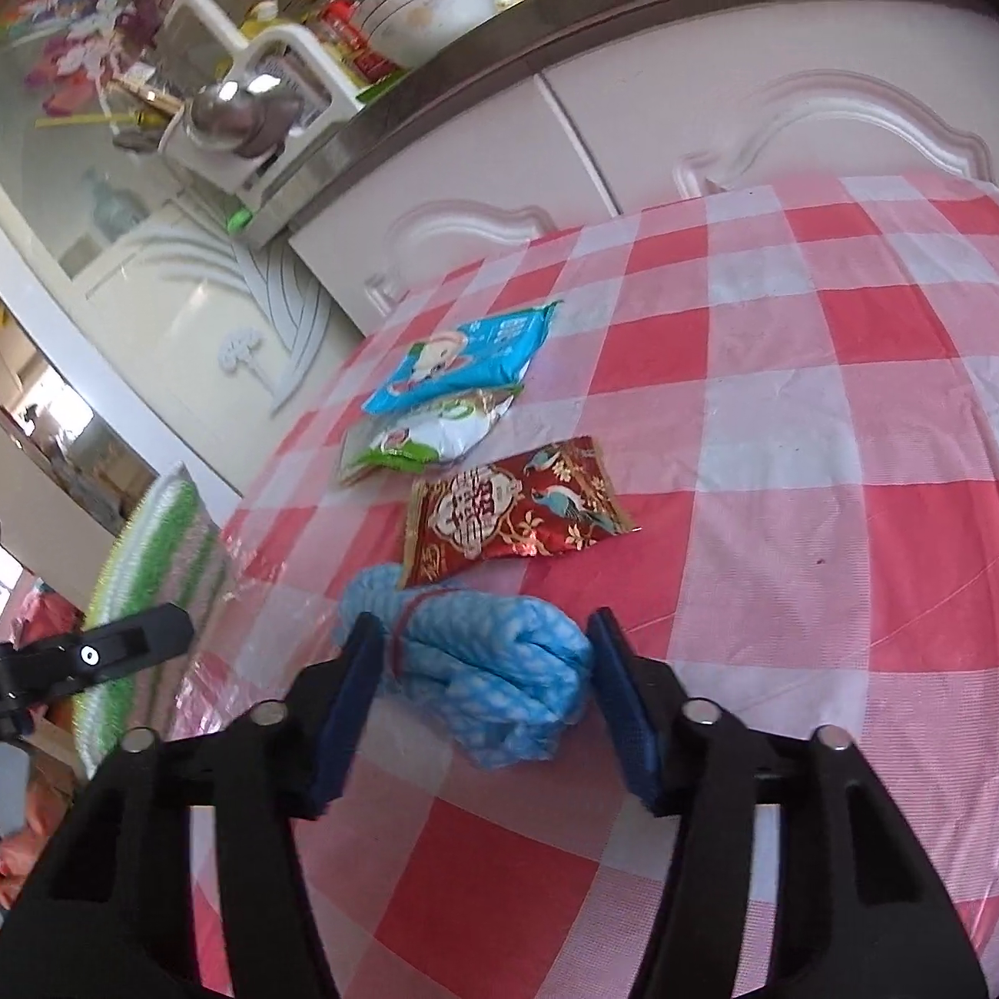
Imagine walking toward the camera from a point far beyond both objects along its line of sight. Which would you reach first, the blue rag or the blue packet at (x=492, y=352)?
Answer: the blue packet
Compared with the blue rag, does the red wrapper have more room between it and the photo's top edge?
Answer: no
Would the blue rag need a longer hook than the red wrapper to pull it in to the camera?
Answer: no
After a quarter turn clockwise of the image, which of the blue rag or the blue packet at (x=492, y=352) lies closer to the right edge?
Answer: the blue packet
